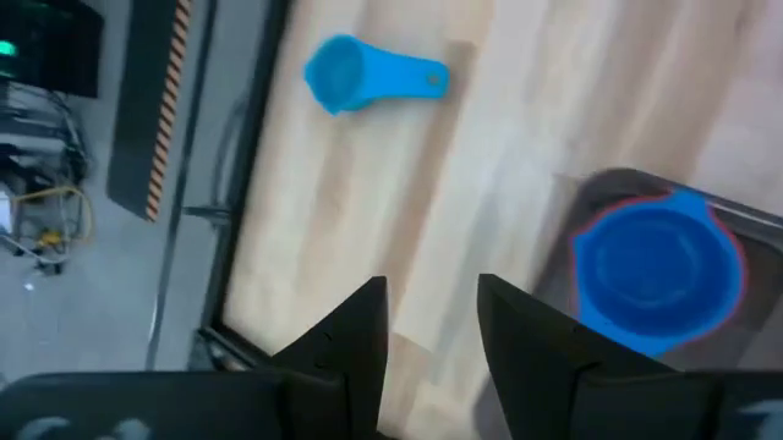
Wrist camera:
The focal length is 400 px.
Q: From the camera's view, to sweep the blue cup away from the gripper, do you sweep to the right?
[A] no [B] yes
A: [B] yes
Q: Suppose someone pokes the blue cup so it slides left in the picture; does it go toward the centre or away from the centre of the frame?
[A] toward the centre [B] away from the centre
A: [A] toward the centre
